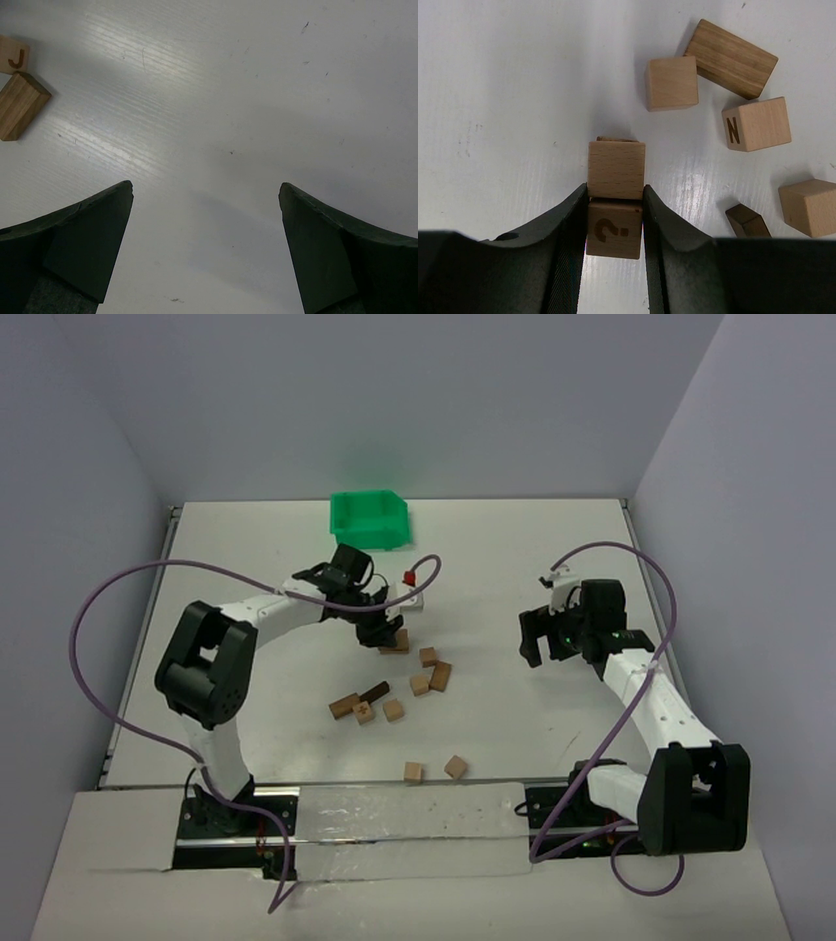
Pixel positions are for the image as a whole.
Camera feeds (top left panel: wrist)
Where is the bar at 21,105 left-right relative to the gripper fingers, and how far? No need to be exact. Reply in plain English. 7 inches to the left, more or less.
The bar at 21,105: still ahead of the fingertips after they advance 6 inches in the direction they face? No
